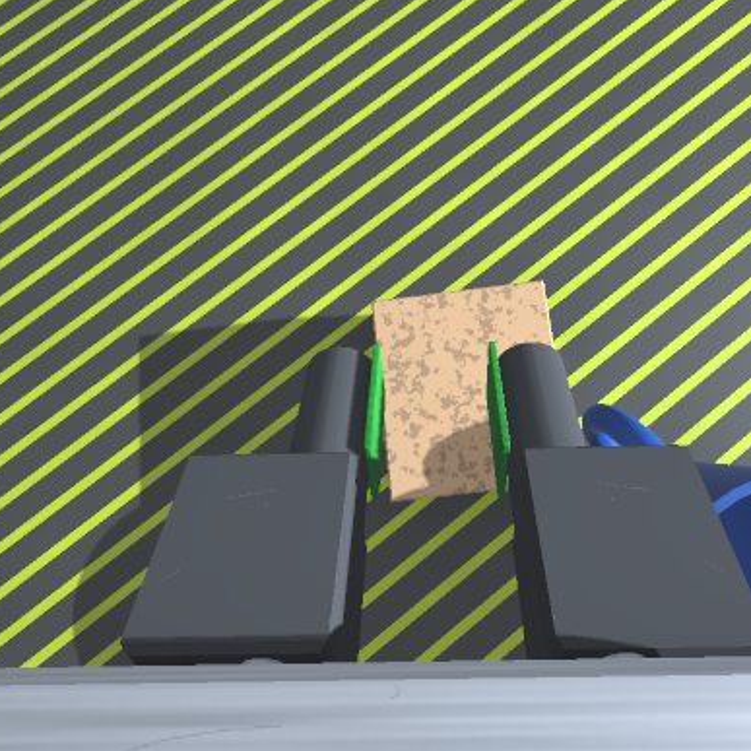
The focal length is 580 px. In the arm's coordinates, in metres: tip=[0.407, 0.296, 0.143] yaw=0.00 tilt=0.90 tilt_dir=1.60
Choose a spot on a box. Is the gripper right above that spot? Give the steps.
Box: at (449, 381)
Where the gripper would land, going straight down: (444, 401)
Error right in the image ≈ 0.002 m
Error up in the image ≈ 0.008 m
Image right, in the arm's axes = (cos(yaw), sin(yaw)) = (cos(0.00), sin(0.00)) = (1.000, 0.000)
Image up, in the arm's axes = (-sin(yaw), cos(yaw)) = (0.000, 1.000)
Move = error right × image right + error up × image up = 0.002 × (1.000, 0.000) + 0.008 × (0.000, 1.000) = (0.002, 0.008) m
New position = tip + move = (0.407, 0.296) + (0.002, 0.008) = (0.409, 0.304) m
Distance to move = √(0.002² + 0.008²) = 0.008 m
Lined up (within 0.02 m)? 0.008 < 0.02, so yes
